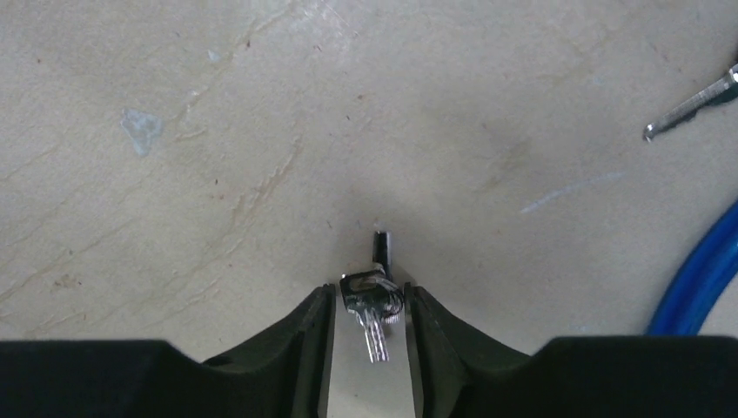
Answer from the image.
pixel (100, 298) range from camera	17.3 cm.
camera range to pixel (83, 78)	14.0 cm.
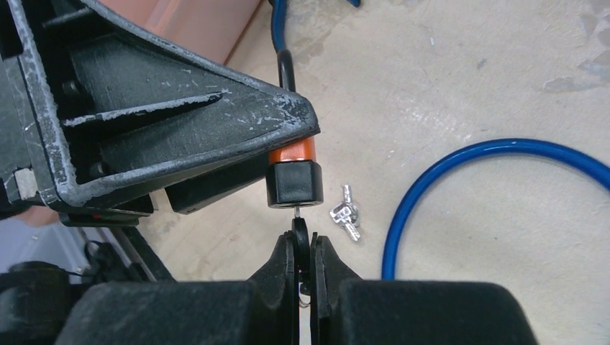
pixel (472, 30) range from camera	28.8 cm.
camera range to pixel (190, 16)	35.4 cm.
